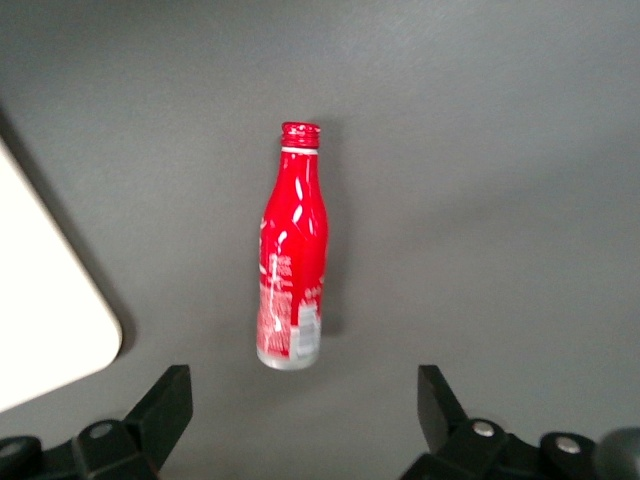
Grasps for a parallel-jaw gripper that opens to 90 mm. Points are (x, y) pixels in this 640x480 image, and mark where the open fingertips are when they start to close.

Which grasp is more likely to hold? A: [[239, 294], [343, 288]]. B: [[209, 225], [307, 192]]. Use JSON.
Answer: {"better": "A", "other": "finger_hits_object"}

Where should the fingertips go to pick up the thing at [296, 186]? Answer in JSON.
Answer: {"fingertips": [[249, 241], [340, 248]]}

